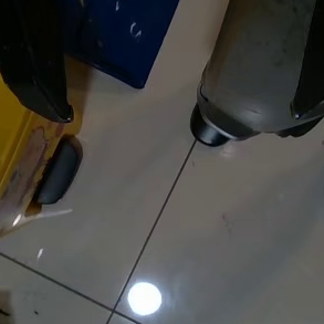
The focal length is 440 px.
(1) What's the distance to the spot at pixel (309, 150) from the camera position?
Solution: 657mm
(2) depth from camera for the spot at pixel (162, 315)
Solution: 666mm
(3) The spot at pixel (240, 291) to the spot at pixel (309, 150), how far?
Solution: 234mm
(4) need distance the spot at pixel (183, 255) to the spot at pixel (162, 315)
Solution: 98mm
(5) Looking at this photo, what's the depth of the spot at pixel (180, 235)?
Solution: 663mm
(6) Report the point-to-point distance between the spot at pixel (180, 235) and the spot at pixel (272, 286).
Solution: 158mm
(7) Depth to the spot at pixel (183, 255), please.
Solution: 664mm
